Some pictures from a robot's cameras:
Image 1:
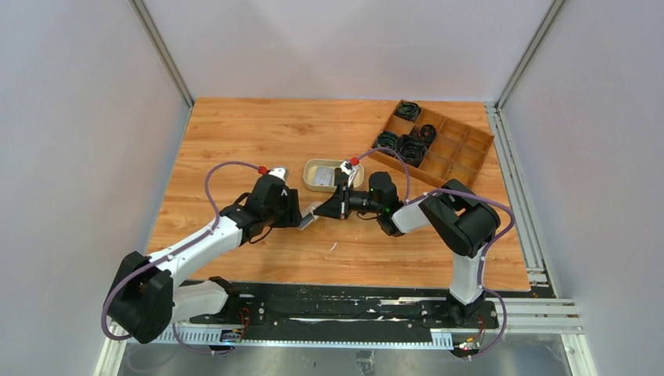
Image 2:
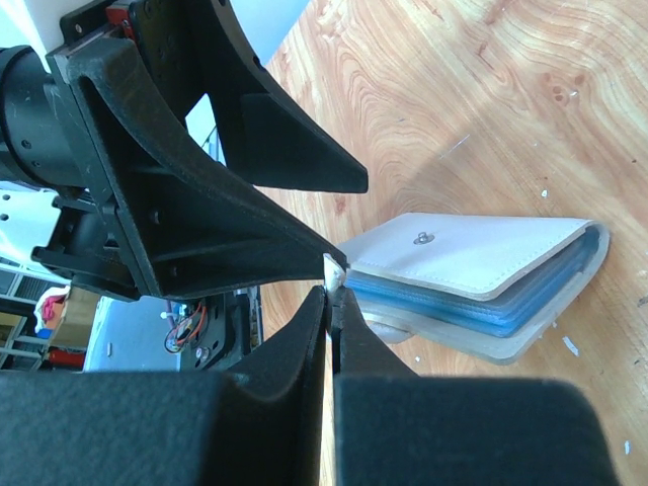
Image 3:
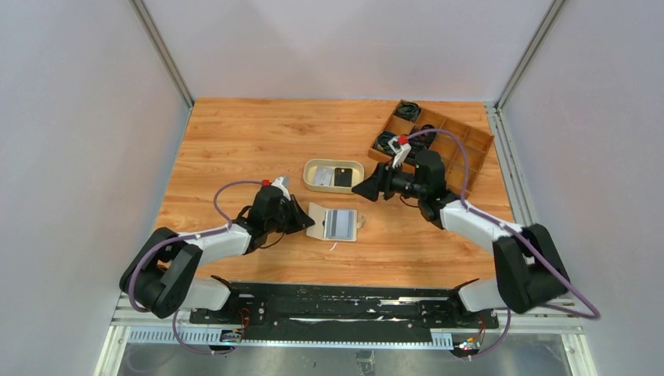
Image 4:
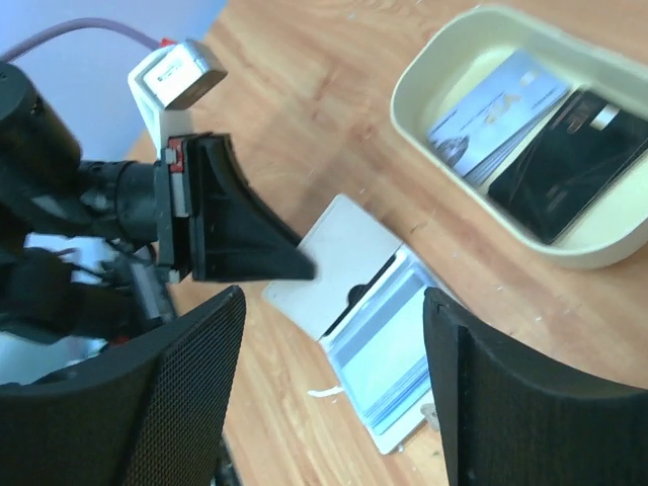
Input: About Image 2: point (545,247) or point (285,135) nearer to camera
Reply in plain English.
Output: Pretty sure it's point (545,247).
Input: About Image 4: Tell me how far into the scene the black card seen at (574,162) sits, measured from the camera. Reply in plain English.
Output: Roughly 23.8 cm.
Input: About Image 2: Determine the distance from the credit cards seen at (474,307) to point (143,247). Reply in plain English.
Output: It's about 12.0 cm.
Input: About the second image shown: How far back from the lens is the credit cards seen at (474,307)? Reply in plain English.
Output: I'd say 14.0 cm.
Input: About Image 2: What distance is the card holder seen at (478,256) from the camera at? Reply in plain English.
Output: Depth: 15.2 cm.
